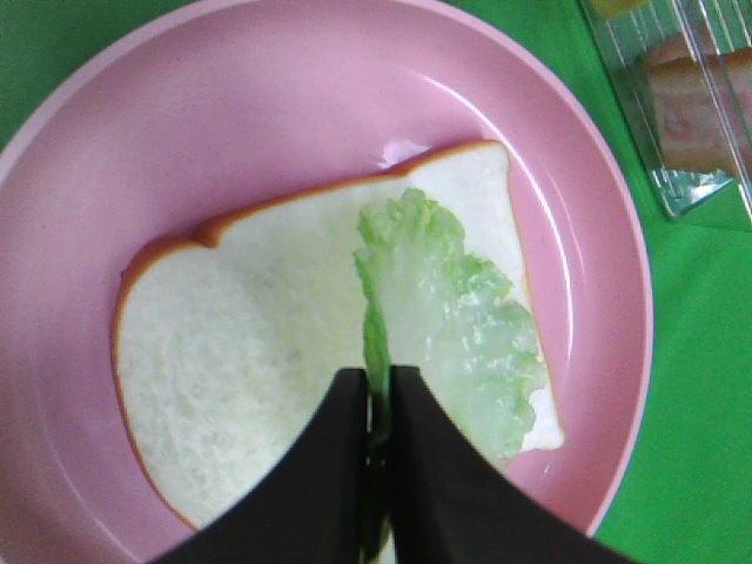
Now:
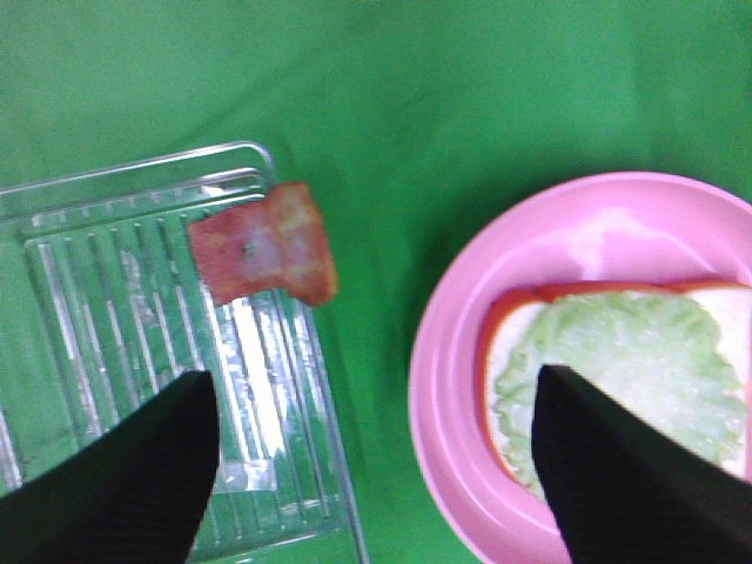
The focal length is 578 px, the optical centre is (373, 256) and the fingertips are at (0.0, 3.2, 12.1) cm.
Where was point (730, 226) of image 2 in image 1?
[449, 58]
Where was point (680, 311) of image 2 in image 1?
[413, 212]
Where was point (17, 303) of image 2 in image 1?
out of view
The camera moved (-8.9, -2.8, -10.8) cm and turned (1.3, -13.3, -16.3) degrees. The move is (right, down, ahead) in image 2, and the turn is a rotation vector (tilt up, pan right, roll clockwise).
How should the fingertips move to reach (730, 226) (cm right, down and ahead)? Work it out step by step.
Same point in image 1: (449, 58)
Lens distortion: small
With the camera's turn undone = (449, 58) rotated by (-1.3, 13.3, 16.3) degrees = (645, 110)
Parallax in y = 110 - 226 = -116 px
Pixels from centre = 110 - 256 = -146 px
Depth = (focal length * move down - pixels from centre * move ahead) / parallax = (578 * (-2.8) - (-146) * (-10.8)) / (-116) = (-1618.4 - 1576.8) / (-116) = -3195.2 / (-116) = 27.5 cm
Right of the camera ≈ 16.7 cm
Down from the camera ≈ -1.4 cm
Offset = (right, down, depth) - fingertips = (16.7, -1.4, 27.5) - (0.0, 3.2, 12.1) = (16.7, -4.6, 15.4) cm
Between the fingers? no
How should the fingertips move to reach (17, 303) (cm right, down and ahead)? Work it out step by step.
Same point in image 1: out of view, so can't triangulate
Estimated depth ≈ 27.6 cm
Right of the camera ≈ -16.8 cm
Down from the camera ≈ 2.2 cm
Offset = (right, down, depth) - fingertips = (-16.8, 2.2, 27.6) - (0.0, 3.2, 12.1) = (-16.8, -1.0, 15.5) cm
Between the fingers? no
